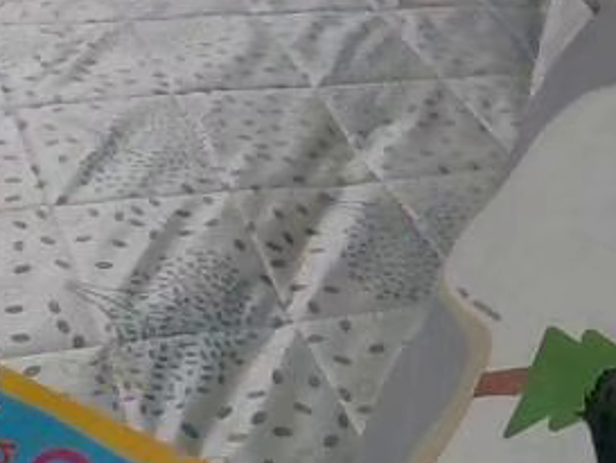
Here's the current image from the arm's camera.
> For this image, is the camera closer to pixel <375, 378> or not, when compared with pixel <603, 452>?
No
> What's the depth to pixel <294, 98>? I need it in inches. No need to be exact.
23in
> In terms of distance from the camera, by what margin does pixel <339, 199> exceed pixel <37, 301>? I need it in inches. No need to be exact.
4in
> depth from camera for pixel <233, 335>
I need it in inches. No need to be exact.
16in
